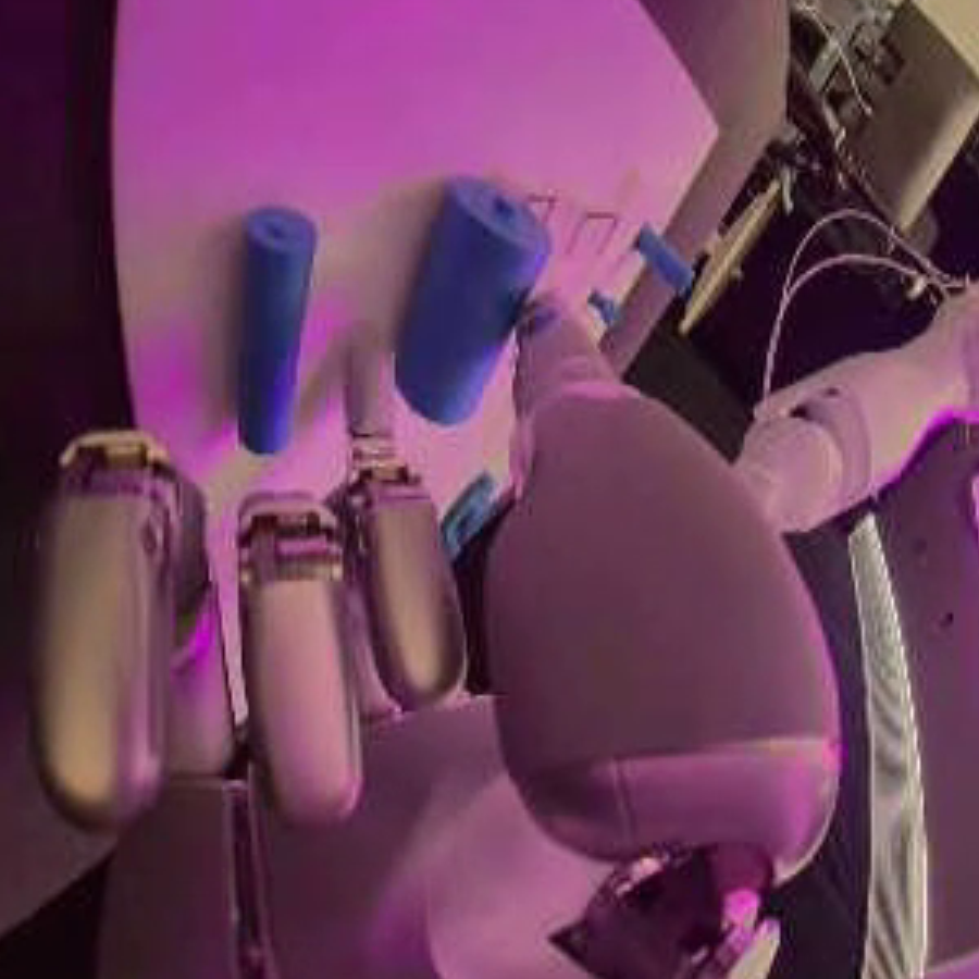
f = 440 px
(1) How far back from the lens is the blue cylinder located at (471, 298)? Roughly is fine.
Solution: Approx. 122 mm.
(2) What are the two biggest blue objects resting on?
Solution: They are on a pale tabletop.
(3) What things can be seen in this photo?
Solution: Blue cylinders, robot fingers, a table, wires
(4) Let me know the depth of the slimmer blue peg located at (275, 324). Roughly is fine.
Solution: Approx. 82 mm.
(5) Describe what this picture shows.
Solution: A robot hand with rounded fingers reaches over a pale table holding several blue pieces, under pink-purple light, with wires and equipment off to the side.
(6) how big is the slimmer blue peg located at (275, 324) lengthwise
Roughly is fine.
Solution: Approx. 47 mm.
